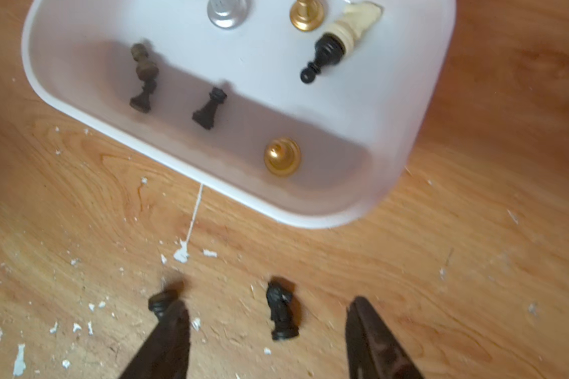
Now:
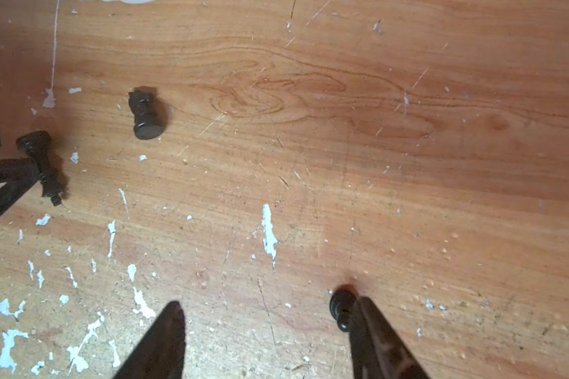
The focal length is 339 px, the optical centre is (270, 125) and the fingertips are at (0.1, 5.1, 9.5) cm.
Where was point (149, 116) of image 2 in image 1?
[287, 322]
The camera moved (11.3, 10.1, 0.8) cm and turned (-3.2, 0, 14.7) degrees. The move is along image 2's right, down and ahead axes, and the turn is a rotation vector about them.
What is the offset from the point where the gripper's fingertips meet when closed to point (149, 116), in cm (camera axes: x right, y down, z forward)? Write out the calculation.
Same point in image 1: (287, 322)
Lens distortion: small
With the camera's turn undone = (287, 322) rotated by (3.2, 0, -14.7) degrees = (332, 287)
Parallax in x = 332 - 149 = 183 px
Pixels from centre = 332 - 270 = 62 px
Depth = (focal length · move right - pixels from centre · move ahead) / parallax = (339 · 11.3 - 62 · 0.8) / 183 = (3830.7 - 49.6) / 183 = 3781.1 / 183 = 20.7 cm
Right of the camera = (x - centre x) · depth / focal length = (149 - 270) · 20.7 / 339 = -7.4 cm
Down from the camera = (y - centre y) · depth / focal length = (116 - 125) · 20.7 / 339 = -0.5 cm
Offset = (right, down, depth) - fingertips = (-7.4, -0.5, 20.7) - (0.1, 5.1, 9.5) = (-7.5, -5.6, 11.2) cm
Between the fingers? no
